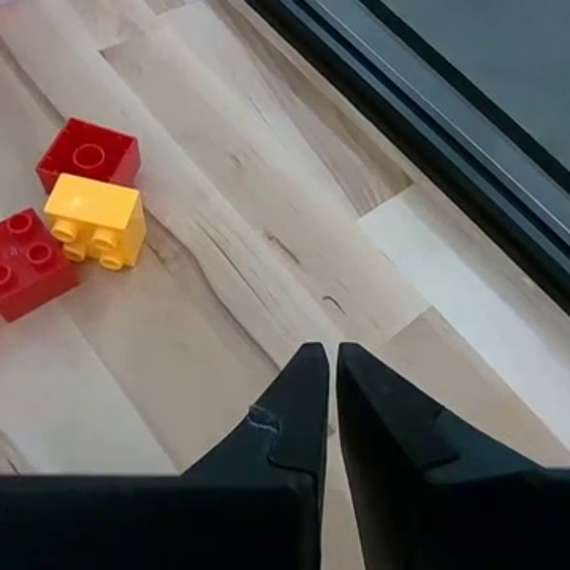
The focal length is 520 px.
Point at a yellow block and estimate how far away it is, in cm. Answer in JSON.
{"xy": [92, 208], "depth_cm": 19.8}
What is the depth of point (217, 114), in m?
0.270
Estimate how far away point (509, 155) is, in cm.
146.3
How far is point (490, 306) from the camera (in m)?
0.243
